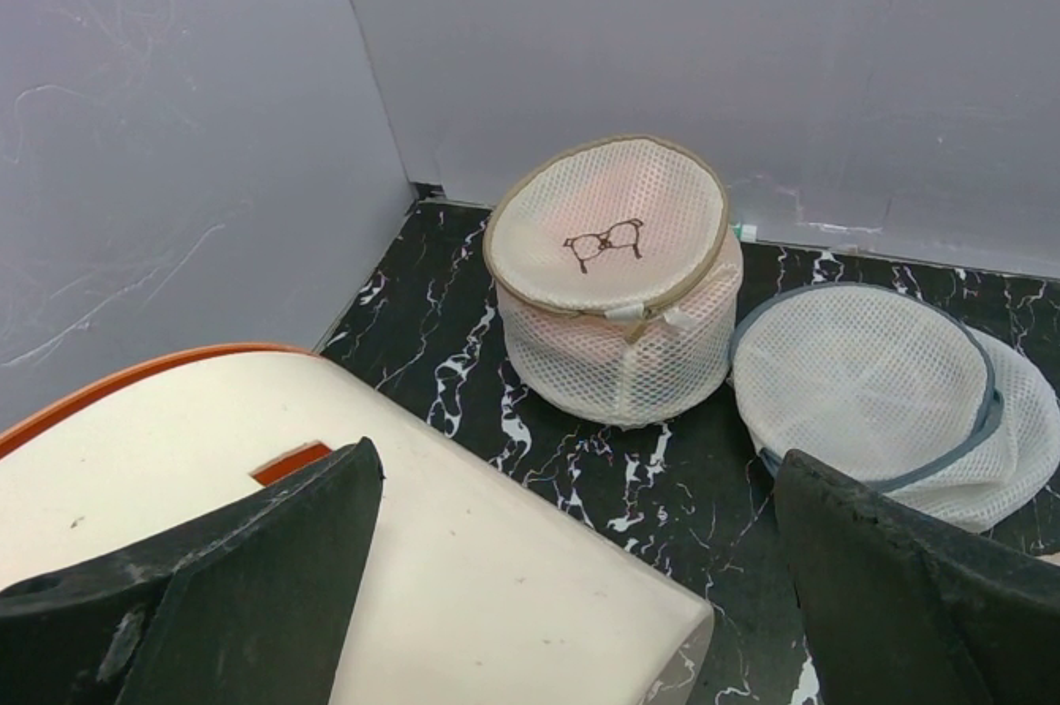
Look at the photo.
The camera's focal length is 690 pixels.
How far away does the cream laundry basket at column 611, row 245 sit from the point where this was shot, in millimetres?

463 millimetres, roughly.

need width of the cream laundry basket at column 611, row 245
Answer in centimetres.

Something like 16.4 centimetres.

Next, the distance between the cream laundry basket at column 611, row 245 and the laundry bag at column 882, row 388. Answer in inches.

Straight line: 7.9 inches.

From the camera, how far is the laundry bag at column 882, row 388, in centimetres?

Roughly 44.3 centimetres.

